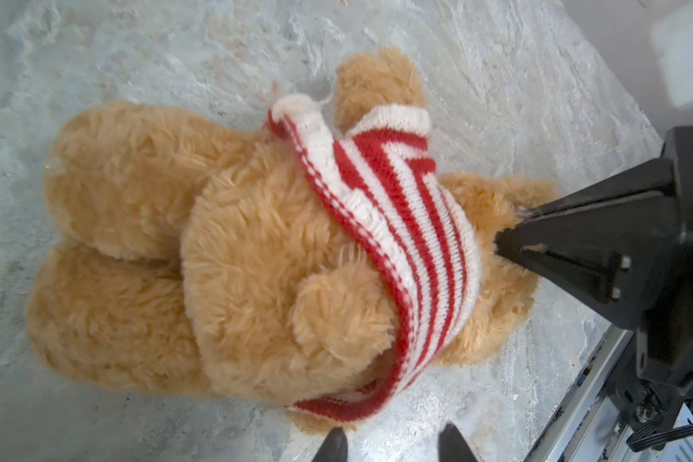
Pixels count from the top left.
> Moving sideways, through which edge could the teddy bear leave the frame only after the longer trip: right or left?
right
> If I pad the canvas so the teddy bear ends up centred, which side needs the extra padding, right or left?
left
